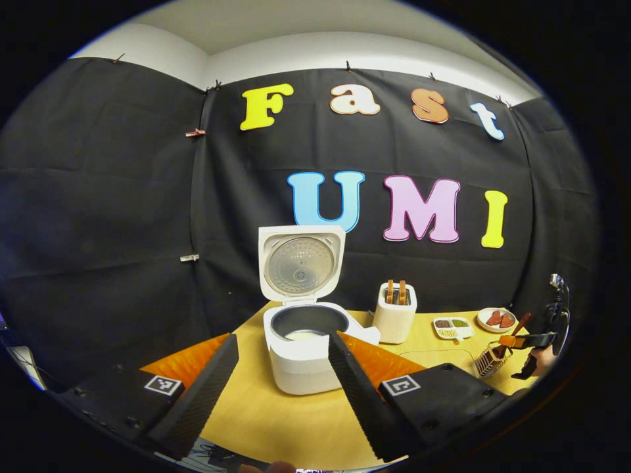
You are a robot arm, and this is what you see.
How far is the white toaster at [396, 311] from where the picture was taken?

The white toaster at [396, 311] sits about 21.9 inches away.

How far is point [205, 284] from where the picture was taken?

Point [205, 284] sits about 37.4 inches away.

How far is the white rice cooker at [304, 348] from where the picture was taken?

The white rice cooker at [304, 348] sits about 13.5 inches away.

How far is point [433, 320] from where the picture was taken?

Point [433, 320] sits about 26.4 inches away.

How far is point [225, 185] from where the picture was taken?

Point [225, 185] sits about 36.4 inches away.

